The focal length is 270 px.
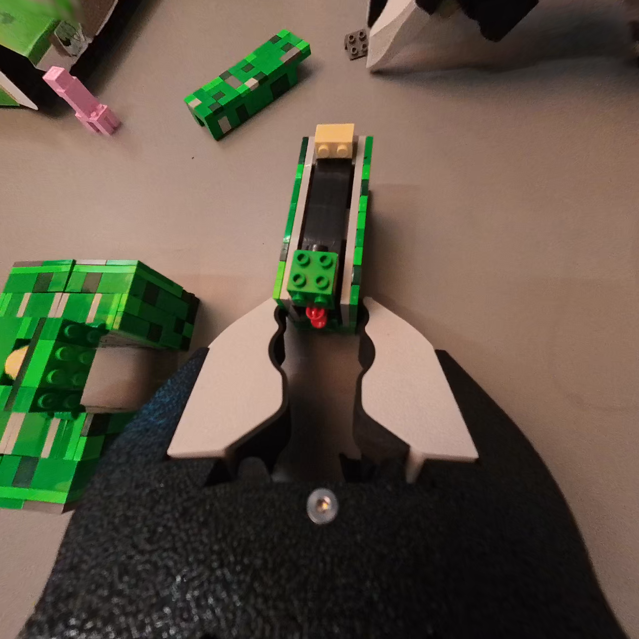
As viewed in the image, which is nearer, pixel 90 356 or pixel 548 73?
pixel 90 356

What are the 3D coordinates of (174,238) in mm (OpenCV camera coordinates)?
(-98, -55, 182)

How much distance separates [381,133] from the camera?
0.604ft

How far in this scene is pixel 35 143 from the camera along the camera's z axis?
0.234 meters

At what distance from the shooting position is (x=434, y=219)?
0.520 feet

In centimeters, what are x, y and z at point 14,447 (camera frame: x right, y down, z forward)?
(-11.3, 4.8, 10.0)

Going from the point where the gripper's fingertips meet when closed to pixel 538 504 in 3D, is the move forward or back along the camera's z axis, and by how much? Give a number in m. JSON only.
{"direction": "back", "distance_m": 0.090}

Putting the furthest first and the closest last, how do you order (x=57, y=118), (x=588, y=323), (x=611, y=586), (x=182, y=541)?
(x=57, y=118), (x=588, y=323), (x=611, y=586), (x=182, y=541)

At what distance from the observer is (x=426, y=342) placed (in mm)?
96

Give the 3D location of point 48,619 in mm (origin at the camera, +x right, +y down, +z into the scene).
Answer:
(-41, 45, 40)

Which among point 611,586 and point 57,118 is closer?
point 611,586

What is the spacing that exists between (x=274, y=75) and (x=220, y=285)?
0.163 m

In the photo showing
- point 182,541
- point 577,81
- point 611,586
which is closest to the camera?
point 182,541

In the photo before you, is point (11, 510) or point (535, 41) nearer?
point (11, 510)

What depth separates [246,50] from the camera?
23.2 centimetres

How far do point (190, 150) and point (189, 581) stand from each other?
0.249 m

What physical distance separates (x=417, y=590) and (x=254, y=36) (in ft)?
1.176

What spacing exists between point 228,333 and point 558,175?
202 mm

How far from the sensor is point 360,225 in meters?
0.109

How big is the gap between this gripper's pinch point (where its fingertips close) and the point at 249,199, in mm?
96

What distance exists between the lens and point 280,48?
7.87 inches

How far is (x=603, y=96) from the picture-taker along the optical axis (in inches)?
6.59

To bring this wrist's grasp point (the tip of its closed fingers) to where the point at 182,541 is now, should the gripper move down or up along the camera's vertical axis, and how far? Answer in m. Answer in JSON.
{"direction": "down", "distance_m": 0.046}

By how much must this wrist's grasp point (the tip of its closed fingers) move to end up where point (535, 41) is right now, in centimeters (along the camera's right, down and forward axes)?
(15.2, -18.7, 4.5)

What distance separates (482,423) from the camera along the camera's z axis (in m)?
0.069

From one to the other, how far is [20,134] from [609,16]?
1.559 ft

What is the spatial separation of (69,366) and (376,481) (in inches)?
4.39
